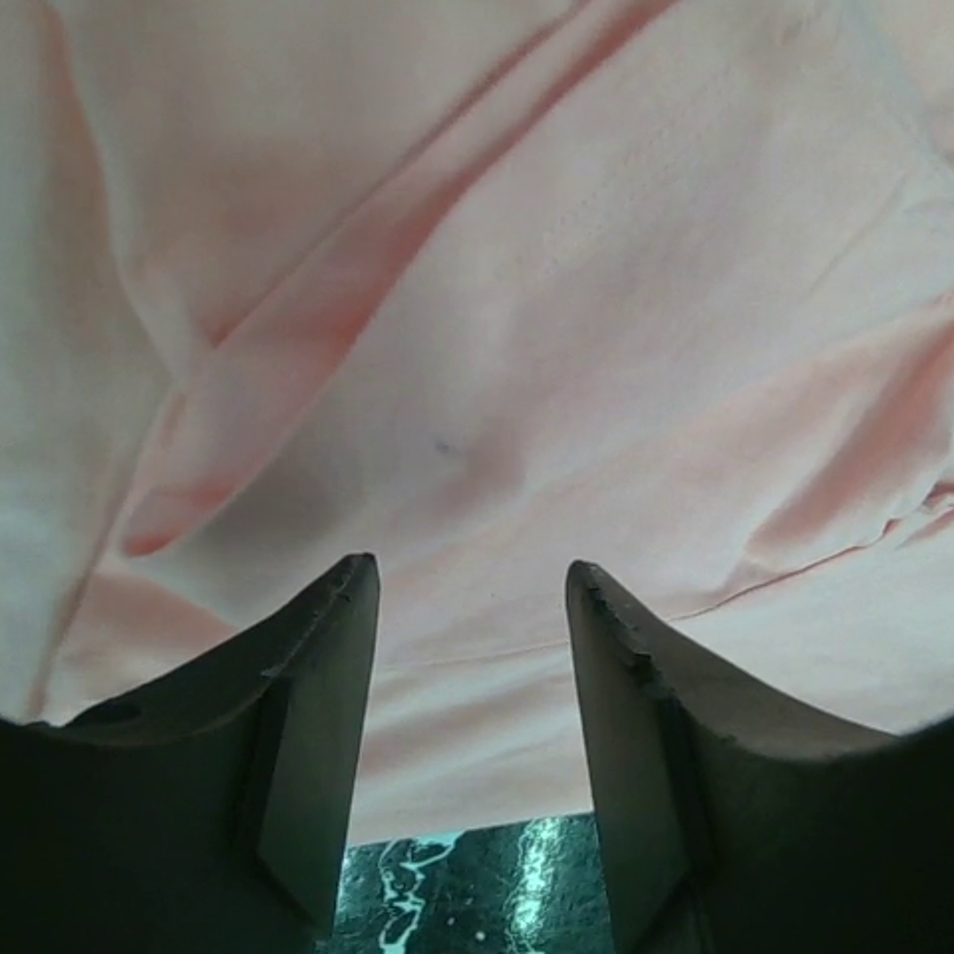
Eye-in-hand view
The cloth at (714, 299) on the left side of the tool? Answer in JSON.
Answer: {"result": false}
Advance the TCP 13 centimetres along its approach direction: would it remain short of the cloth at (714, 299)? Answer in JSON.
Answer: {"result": false}
